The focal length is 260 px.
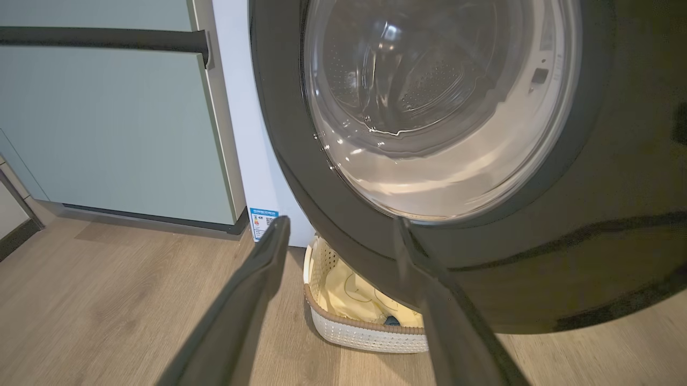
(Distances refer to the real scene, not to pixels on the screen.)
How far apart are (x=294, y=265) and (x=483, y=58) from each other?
0.60 meters

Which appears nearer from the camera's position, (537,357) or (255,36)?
(255,36)

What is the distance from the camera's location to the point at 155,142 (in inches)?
20.37

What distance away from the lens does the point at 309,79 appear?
401mm

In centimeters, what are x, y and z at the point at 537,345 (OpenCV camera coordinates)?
(42.5, 34.5, 55.3)

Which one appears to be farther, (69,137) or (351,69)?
(69,137)

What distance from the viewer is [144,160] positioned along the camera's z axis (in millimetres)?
546

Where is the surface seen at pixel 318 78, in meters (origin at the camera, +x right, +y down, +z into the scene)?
(-0.038, -0.169, 0.406)

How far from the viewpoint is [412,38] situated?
38.5 cm

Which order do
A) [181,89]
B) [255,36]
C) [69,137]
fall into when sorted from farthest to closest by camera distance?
[69,137] > [181,89] > [255,36]

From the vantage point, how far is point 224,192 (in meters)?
0.59

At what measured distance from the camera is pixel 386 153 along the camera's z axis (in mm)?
505

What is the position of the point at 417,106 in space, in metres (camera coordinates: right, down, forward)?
(0.129, -0.140, 0.450)

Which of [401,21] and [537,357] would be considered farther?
[537,357]

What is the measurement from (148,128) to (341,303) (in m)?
0.51

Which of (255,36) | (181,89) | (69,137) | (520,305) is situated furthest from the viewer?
(69,137)

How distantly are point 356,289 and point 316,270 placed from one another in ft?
0.30

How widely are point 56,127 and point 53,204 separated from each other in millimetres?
391

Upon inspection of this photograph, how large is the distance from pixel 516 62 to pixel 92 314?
0.97 metres

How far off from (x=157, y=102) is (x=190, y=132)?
0.07 m

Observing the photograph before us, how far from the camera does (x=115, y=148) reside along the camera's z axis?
53.3 centimetres

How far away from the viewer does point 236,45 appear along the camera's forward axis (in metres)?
0.39

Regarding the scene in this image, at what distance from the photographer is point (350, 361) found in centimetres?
50.9
